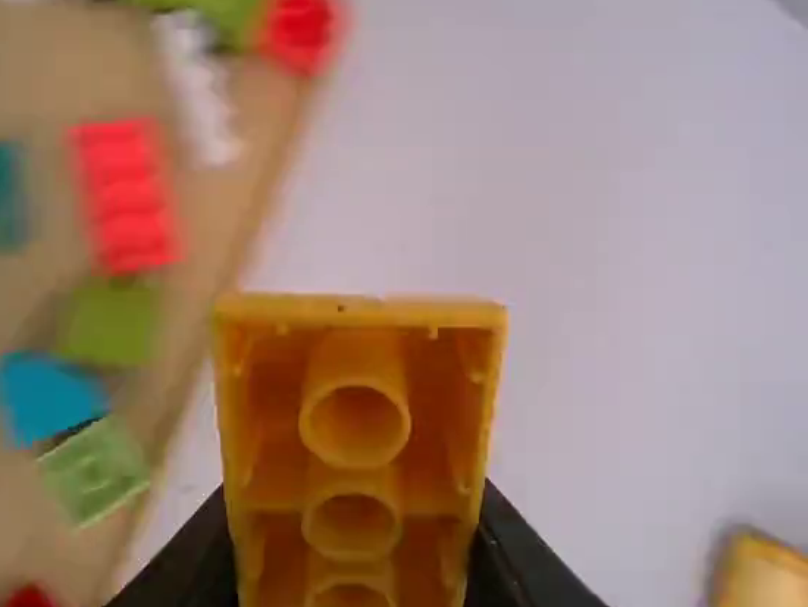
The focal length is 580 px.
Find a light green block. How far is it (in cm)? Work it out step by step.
Position in the image: (94, 471)
Edges: (73, 437), (118, 504)
Span in pixels = sqrt((118 - 73)^2 + (504 - 437)^2) = 81 px
Real span ≈ 3.1 cm
Distance = focal length * real span / span in pixels = 580 * 3.1 / 81 = 22.2 cm
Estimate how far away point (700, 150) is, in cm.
34.3
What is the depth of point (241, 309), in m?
0.064
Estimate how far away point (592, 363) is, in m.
0.313
